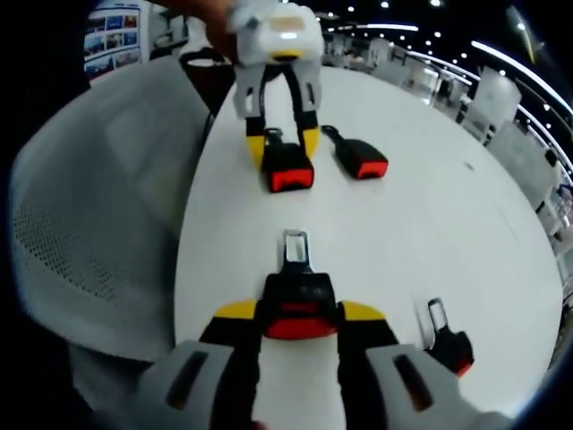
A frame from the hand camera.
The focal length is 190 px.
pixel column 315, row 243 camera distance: 0.17 m
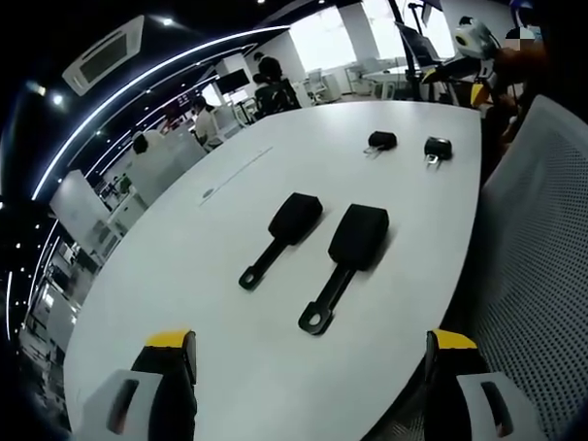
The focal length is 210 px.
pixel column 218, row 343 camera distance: 0.21 m
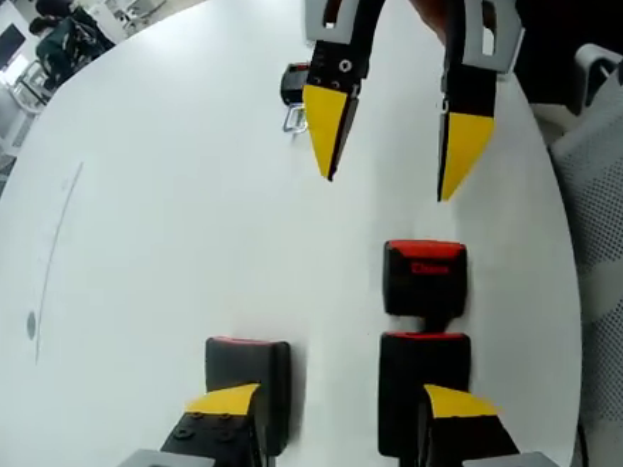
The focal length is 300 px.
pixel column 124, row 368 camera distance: 0.21 m
